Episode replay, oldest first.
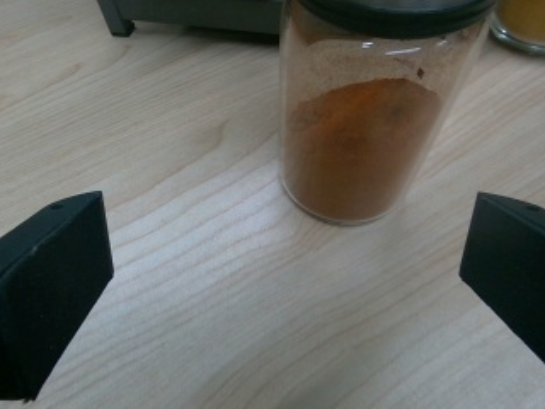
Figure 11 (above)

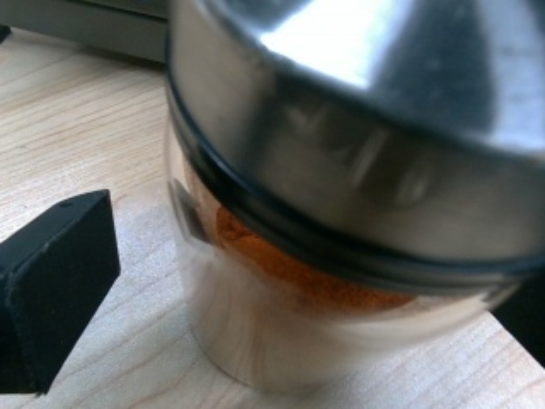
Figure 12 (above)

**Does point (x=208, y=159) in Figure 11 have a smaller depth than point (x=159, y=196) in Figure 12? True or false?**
False.

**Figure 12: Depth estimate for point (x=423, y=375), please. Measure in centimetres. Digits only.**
12.2

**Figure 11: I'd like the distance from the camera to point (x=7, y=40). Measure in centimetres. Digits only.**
23.4

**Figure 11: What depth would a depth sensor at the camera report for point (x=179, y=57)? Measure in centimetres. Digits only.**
22.8

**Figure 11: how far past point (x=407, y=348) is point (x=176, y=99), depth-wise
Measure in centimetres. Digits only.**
6.8

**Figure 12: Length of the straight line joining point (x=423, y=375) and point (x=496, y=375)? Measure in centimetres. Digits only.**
2.6

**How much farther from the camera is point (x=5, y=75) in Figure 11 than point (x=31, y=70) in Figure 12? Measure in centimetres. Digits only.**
6.4

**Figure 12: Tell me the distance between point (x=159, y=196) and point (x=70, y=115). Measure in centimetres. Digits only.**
5.3

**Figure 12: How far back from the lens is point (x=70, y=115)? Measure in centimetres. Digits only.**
14.7

